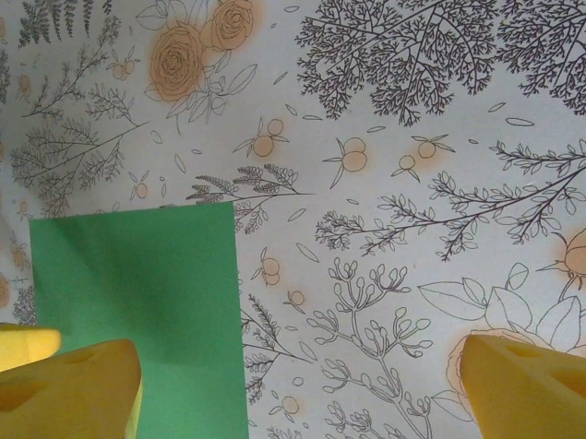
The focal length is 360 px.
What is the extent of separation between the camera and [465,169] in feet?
0.455

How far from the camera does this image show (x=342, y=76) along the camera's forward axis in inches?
6.28

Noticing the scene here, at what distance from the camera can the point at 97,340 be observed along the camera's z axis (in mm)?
247

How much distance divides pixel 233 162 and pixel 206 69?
0.177 ft

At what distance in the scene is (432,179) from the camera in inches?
5.69

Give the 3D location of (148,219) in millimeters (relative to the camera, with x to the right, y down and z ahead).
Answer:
(-88, 0, 219)

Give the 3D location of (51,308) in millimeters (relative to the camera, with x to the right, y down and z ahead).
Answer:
(-182, 67, 270)

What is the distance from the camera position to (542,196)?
0.419 feet

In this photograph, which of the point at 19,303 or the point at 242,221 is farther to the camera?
the point at 19,303

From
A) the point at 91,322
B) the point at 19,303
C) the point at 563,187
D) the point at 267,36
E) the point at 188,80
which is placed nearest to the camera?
the point at 563,187

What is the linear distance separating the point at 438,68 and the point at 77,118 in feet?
0.758

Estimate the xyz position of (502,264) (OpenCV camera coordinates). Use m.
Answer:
(0.079, 0.017, 0.134)

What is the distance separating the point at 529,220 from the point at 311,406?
0.416ft

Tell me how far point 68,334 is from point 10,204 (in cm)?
11.9

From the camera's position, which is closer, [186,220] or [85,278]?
[186,220]

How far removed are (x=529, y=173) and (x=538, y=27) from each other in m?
0.052

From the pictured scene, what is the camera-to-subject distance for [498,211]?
5.29 inches

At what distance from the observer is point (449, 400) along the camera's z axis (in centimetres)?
14.5

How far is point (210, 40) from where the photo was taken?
0.628 ft

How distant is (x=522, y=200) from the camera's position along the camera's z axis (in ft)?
0.428

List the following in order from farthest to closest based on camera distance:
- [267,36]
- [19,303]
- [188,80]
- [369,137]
1. [19,303]
2. [188,80]
3. [267,36]
4. [369,137]

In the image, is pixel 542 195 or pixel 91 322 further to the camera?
pixel 91 322
